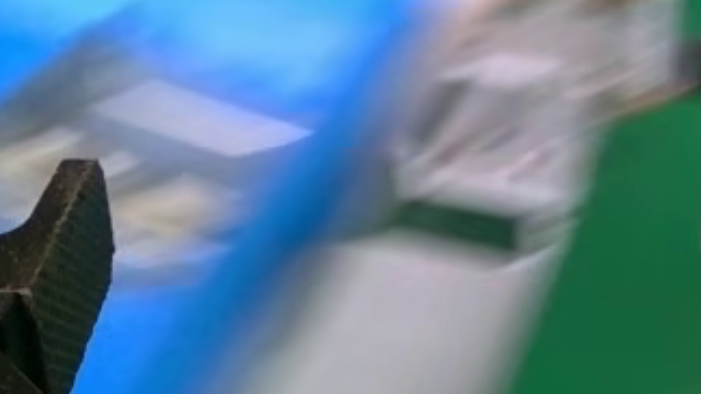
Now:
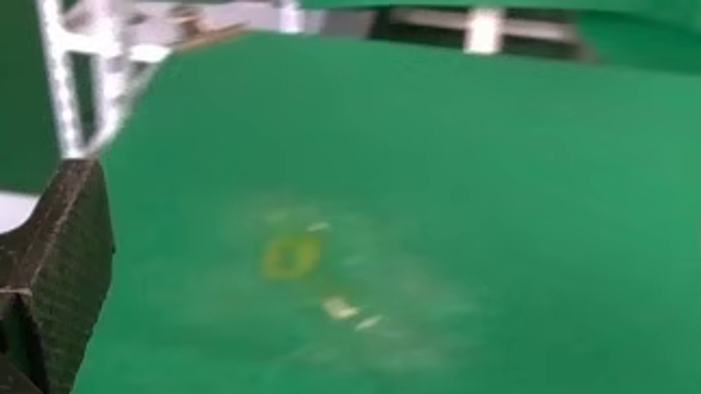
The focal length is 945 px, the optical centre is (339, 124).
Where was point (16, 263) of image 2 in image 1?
on the gripper
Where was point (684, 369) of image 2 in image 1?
out of view
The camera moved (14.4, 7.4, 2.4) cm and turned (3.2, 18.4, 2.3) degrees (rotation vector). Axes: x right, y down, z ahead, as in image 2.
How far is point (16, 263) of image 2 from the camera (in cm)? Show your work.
Same point in image 1: it moves with the camera, so can't triangulate
Depth ≈ 12.6 cm
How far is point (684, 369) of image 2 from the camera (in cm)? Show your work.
Same point in image 1: out of view, so can't triangulate
Depth ≈ 51.1 cm
